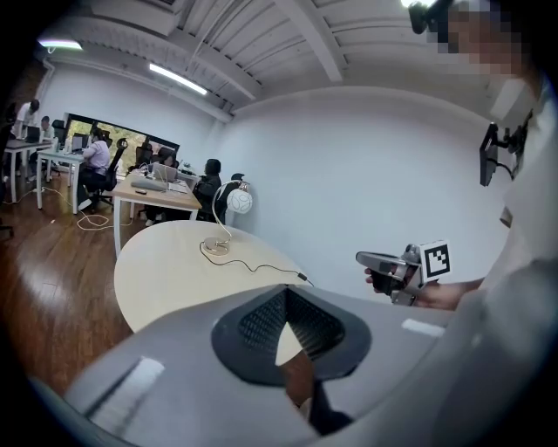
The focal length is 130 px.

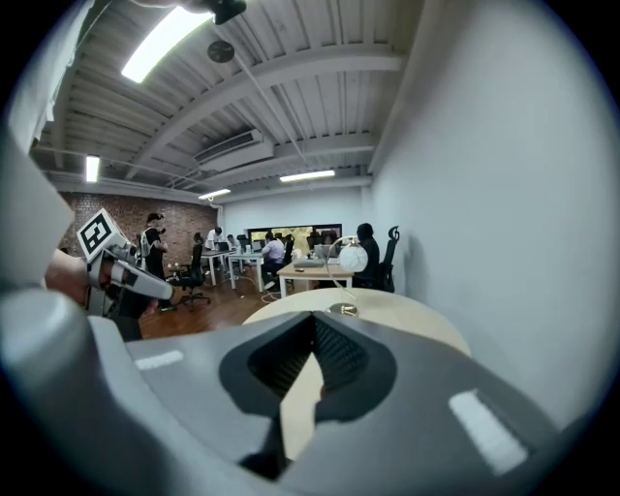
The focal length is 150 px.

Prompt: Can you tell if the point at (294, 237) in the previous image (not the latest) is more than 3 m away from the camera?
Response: no

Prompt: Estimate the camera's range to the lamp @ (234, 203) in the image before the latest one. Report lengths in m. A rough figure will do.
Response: 0.6 m

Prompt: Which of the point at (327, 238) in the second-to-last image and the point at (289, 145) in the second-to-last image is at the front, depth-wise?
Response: the point at (327, 238) in the second-to-last image

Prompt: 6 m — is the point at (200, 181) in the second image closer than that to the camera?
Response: yes

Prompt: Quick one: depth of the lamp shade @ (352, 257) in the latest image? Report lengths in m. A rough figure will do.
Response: 0.6 m

